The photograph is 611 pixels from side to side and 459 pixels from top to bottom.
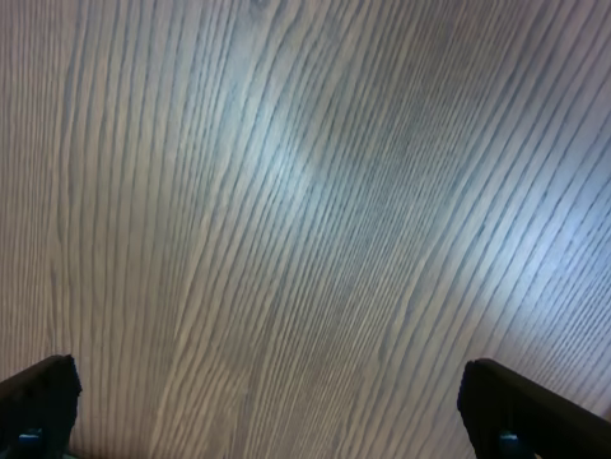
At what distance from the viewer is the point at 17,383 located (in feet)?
0.23

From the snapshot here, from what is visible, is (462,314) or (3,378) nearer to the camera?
(462,314)

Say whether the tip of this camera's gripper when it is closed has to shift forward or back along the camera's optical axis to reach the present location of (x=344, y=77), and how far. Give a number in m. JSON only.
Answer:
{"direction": "forward", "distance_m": 0.175}

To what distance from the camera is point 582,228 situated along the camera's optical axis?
0.968 ft

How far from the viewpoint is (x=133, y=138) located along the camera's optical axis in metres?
0.29

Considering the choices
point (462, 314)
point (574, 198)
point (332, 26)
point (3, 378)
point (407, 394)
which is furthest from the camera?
point (3, 378)

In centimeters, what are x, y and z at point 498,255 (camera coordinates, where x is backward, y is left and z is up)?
(-30.6, -13.6, -1.9)

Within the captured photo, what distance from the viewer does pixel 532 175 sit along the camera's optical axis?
285mm

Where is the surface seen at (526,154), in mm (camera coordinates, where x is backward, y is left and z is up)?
(-280, -142, 48)

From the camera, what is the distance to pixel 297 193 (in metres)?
0.30

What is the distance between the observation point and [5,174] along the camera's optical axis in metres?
0.31

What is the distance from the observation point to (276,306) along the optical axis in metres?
0.33

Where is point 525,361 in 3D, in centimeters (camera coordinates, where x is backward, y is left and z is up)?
(-33.5, -16.9, -10.2)

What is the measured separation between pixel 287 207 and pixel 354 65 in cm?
10.6

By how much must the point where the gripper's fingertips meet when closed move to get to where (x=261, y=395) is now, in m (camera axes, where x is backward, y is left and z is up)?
(-0.273, 0.031, -0.114)

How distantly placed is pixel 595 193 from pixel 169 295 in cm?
31.7

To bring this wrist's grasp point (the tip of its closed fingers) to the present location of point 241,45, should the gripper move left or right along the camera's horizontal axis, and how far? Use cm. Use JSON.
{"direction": "left", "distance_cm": 3.4}

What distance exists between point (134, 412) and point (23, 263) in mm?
176

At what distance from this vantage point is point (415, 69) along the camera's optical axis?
26.6 centimetres

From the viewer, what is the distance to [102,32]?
0.27 m

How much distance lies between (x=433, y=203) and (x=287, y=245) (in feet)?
0.36

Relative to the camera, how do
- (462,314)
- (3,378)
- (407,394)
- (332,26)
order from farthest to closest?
1. (3,378)
2. (407,394)
3. (462,314)
4. (332,26)

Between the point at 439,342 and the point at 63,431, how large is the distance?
0.30 metres

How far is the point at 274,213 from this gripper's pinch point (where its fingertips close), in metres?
0.22

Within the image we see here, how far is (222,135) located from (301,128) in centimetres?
5.6

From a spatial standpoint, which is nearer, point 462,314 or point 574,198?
point 574,198
